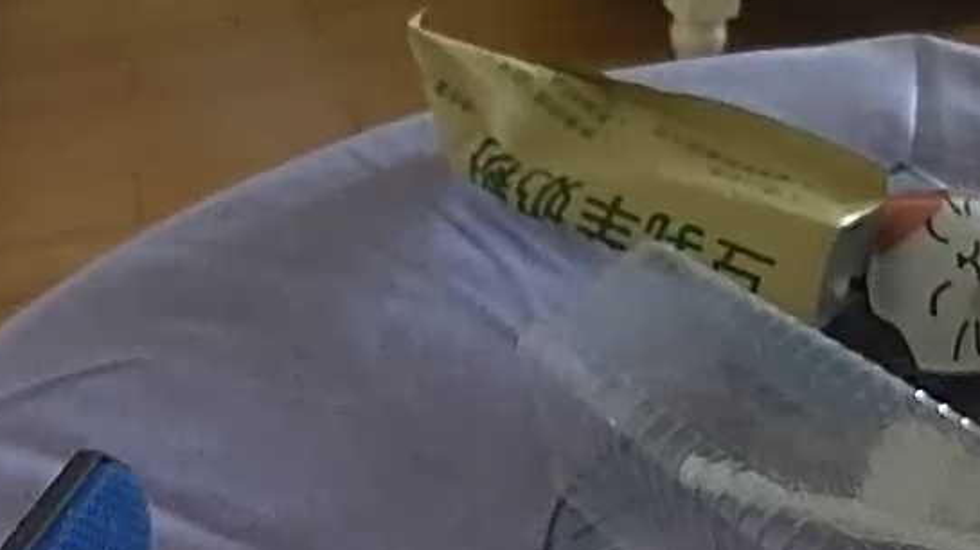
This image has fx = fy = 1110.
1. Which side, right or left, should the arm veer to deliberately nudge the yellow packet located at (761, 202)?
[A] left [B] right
B
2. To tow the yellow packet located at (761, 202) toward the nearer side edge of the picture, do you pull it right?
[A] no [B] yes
B
